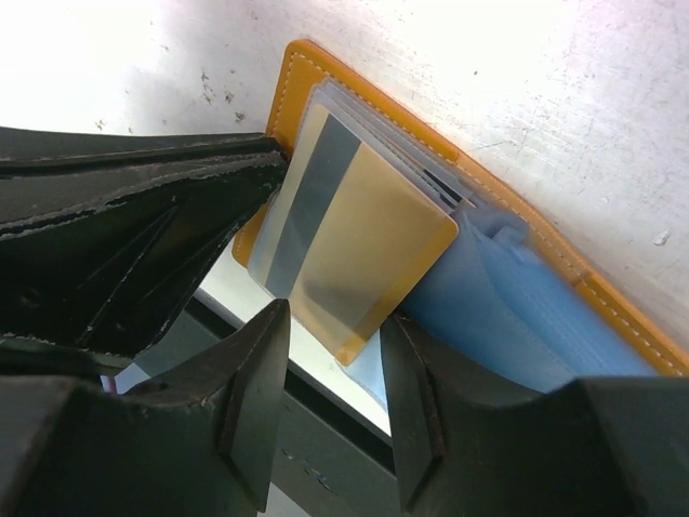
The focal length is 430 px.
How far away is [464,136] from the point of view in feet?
0.358

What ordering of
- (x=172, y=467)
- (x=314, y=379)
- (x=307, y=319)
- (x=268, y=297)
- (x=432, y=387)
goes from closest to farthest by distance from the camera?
(x=172, y=467)
(x=432, y=387)
(x=307, y=319)
(x=268, y=297)
(x=314, y=379)

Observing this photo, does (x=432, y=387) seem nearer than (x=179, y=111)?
Yes

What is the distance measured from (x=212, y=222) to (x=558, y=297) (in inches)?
3.96

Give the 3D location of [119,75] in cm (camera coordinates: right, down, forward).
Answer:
(-9.5, -7.7, 17.7)

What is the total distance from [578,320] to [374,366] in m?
0.067

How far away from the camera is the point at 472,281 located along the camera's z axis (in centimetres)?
11.1

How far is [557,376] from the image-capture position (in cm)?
10.4

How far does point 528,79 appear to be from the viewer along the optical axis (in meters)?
0.094

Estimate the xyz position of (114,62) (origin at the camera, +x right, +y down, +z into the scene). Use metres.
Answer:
(-0.096, -0.082, 0.175)

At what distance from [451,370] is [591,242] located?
0.169 feet

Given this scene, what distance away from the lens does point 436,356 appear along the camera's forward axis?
9.3 cm

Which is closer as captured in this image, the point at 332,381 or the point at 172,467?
the point at 172,467

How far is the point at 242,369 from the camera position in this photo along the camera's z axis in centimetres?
8.4

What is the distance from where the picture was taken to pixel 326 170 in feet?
0.418

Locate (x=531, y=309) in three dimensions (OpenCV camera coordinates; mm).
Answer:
(46, 13, 104)

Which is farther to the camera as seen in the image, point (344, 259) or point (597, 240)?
point (344, 259)

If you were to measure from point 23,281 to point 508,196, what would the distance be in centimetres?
12.4

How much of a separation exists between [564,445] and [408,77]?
0.316ft

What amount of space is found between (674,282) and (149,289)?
0.144 meters

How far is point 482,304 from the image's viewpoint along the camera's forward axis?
0.111 m

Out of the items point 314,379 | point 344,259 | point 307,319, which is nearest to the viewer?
point 344,259

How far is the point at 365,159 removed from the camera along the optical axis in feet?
0.384
